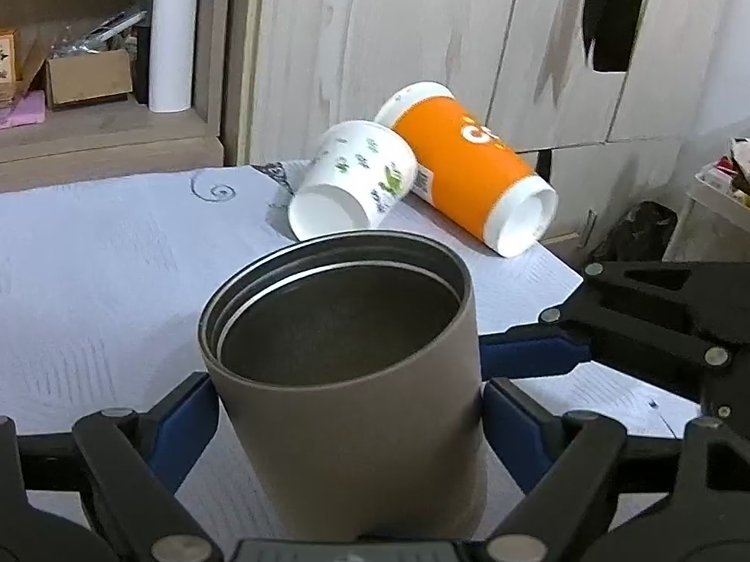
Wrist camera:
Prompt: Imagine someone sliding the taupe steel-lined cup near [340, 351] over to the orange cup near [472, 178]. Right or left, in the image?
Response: Right

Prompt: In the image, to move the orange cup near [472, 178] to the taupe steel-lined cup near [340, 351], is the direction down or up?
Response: Down

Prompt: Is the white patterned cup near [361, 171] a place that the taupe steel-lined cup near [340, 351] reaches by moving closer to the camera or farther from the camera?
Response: Farther

